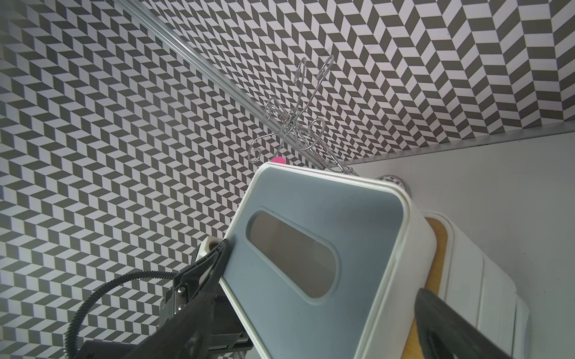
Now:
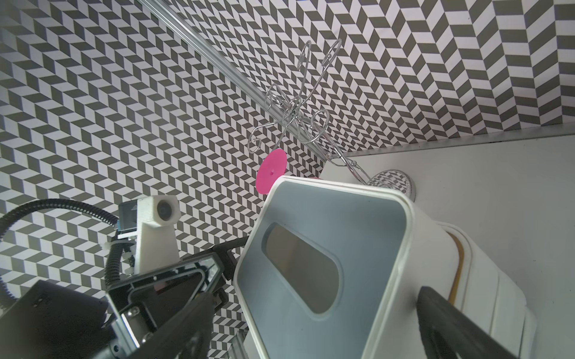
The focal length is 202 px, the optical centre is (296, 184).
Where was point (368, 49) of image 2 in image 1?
[359, 64]
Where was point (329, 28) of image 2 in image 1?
[322, 46]
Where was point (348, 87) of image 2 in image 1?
[342, 99]
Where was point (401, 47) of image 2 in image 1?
[389, 61]
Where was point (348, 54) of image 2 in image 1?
[340, 68]
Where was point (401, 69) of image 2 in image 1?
[391, 81]
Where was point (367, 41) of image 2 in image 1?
[357, 57]
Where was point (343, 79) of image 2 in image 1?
[337, 91]
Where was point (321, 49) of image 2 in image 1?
[315, 65]
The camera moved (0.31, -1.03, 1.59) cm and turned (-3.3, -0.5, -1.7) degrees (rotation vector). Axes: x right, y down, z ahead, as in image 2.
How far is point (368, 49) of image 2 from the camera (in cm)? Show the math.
Same point in image 1: (359, 64)
Lens distortion: small, but non-square pixels can throw off triangulation
Estimated depth ≈ 38.2 cm
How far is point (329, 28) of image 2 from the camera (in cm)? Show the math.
Same point in image 1: (322, 46)
Lens distortion: small, but non-square pixels can throw off triangulation
Estimated depth ≈ 38.4 cm
